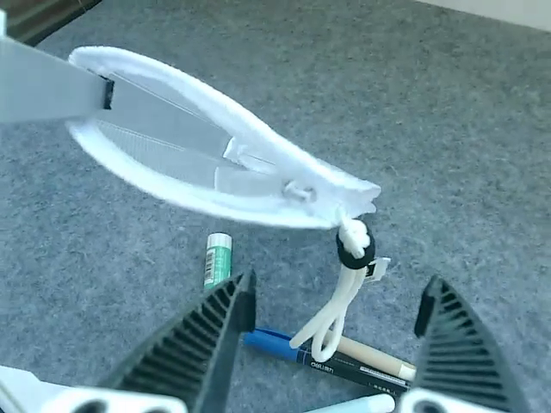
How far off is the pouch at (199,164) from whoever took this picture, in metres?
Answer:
0.154
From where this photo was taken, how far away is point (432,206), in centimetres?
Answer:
30.4
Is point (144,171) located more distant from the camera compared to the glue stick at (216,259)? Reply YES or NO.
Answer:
NO
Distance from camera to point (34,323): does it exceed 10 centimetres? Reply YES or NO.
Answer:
YES
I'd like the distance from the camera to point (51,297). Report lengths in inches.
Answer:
12.5
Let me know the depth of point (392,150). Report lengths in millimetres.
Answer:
338
